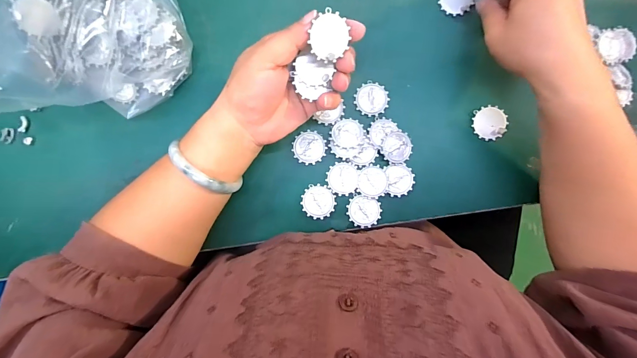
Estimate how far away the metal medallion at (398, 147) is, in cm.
31.3
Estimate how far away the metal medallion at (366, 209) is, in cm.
31.4
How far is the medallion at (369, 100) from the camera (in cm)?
31.4
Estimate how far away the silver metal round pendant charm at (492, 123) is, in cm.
31.5
